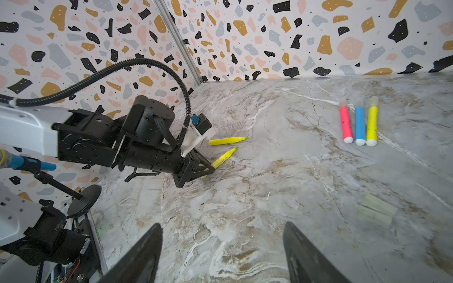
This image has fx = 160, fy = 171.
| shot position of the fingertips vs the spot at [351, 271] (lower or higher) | higher |
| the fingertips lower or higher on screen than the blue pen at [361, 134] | lower |
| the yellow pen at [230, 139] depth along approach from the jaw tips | 0.35 m |
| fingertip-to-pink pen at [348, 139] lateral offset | right: 0.25 m |
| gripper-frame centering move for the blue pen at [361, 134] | right: 0.27 m and down: 0.04 m |
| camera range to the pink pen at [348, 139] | 0.32 m |
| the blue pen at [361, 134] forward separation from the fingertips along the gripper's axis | 0.22 m |
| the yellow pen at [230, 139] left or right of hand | right |
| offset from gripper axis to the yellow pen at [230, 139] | right: 0.03 m and down: 0.12 m |
